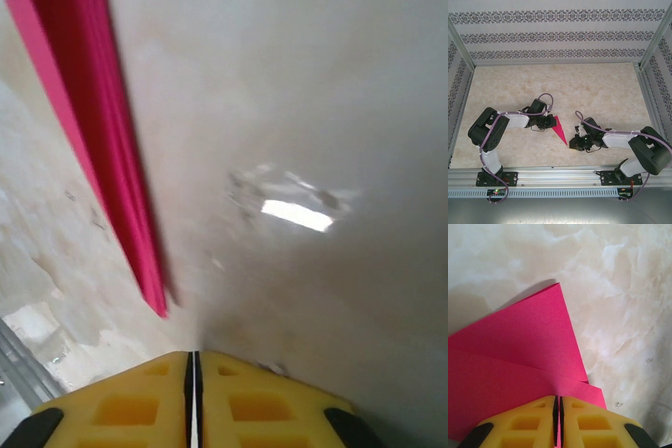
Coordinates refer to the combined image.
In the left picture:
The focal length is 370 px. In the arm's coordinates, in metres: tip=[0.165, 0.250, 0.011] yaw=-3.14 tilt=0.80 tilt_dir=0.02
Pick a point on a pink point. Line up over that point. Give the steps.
Pink point: pixel (155, 291)
Spot straight below the gripper: (202, 363)
Offset right in the image ≈ -0.015 m
Offset up in the image ≈ 0.016 m
Image right, in the arm's axes = (cos(yaw), sin(yaw)) = (cos(-3.14), sin(-3.14)) = (-1.000, -0.002)
Image up, in the arm's axes = (-sin(yaw), cos(yaw)) = (0.002, -1.000)
Move = offset right × image right + offset up × image up = -0.015 × (-1.000, -0.002) + 0.016 × (0.002, -1.000) = (0.015, -0.016) m
Target = tip + move = (0.165, 0.250) + (0.015, -0.016) = (0.180, 0.234) m
Distance to move = √(0.015² + (-0.016)²) = 0.022 m
Lined up before moving (within 0.02 m)? 0.022 ≥ 0.02, so no
